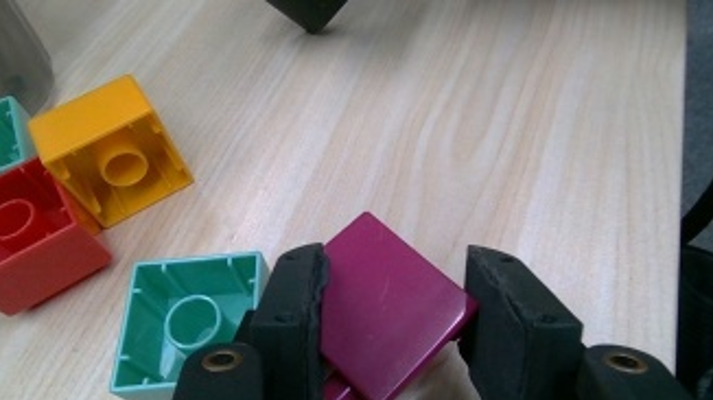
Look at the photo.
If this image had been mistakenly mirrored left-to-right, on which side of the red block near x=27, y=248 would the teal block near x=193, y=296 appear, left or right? Left.
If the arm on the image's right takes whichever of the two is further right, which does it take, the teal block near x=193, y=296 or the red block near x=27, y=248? The teal block.
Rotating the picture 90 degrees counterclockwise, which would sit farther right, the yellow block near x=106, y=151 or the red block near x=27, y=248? The red block.
